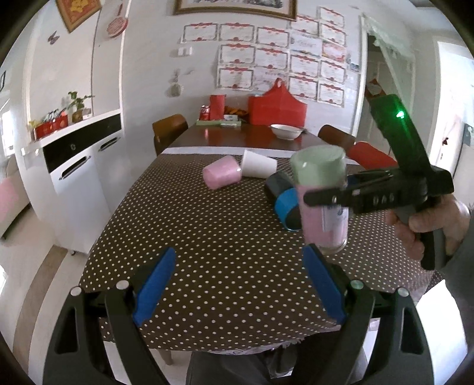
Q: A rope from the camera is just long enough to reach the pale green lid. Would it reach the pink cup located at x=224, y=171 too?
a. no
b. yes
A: a.
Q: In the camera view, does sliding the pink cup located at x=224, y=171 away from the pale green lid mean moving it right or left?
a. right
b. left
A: b.
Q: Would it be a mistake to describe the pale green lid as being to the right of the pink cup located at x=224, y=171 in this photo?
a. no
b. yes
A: a.
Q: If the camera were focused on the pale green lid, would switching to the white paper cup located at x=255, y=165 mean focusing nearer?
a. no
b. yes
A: a.
